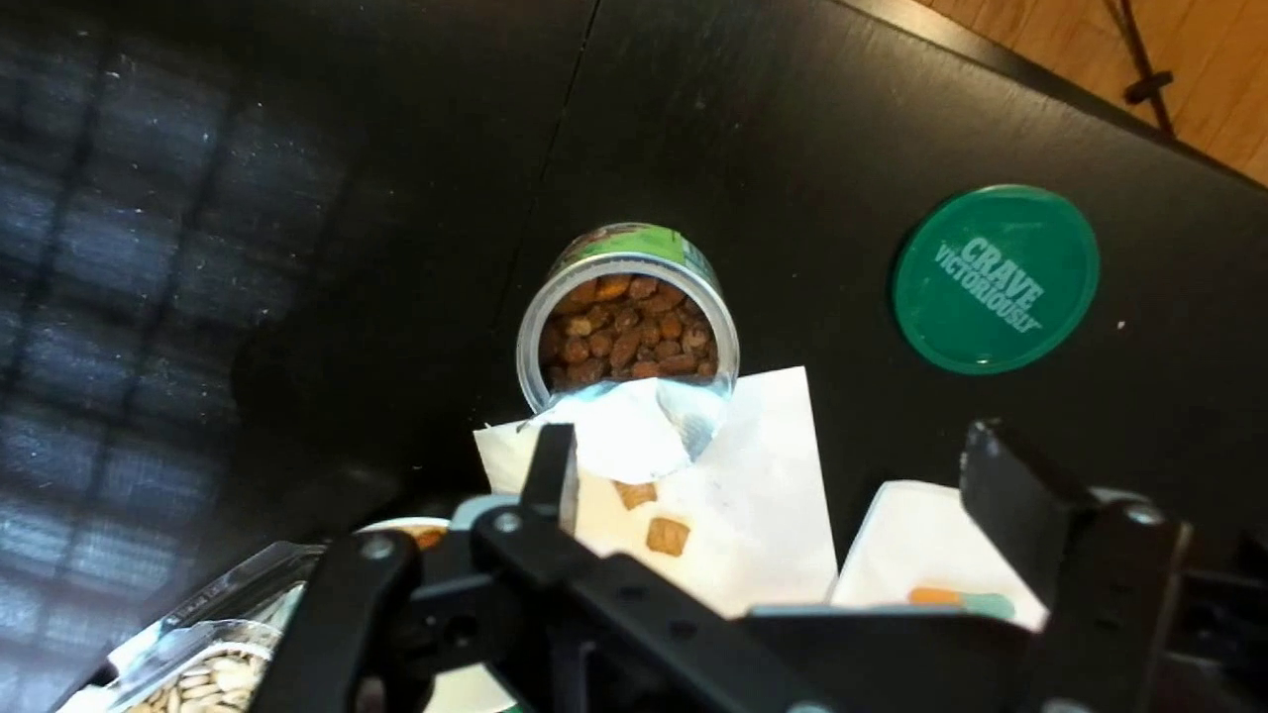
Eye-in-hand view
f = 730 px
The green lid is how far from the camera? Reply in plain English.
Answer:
It's roughly 13.0 in from the lens.
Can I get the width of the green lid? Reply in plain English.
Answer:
3.5 in, roughly.
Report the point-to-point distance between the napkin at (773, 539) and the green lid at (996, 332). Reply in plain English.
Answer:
5.9 in or so.
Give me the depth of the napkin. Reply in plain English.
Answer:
15.0 in.
